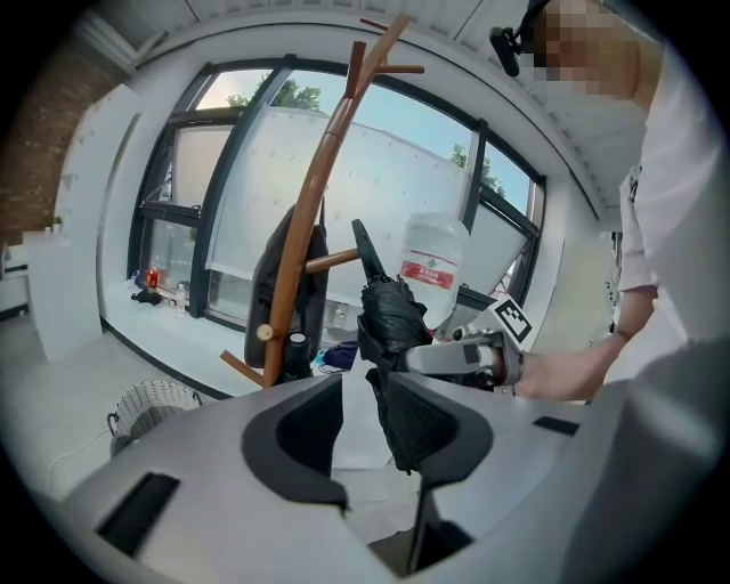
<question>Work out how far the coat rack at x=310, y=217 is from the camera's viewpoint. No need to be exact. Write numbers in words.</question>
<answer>Twenty-one centimetres.</answer>
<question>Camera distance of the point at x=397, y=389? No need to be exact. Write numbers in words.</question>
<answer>Ten centimetres.</answer>
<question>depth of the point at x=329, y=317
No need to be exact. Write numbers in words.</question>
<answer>One hundred twenty-seven centimetres.</answer>
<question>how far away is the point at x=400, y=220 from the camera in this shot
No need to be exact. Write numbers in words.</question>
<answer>One hundred eleven centimetres.</answer>
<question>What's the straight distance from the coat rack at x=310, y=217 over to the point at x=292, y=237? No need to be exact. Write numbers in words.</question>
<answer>Four centimetres.</answer>
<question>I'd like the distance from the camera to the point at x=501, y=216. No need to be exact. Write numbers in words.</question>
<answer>One hundred seventeen centimetres.</answer>
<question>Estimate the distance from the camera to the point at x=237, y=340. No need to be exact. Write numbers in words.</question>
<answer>Ninety-two centimetres.</answer>
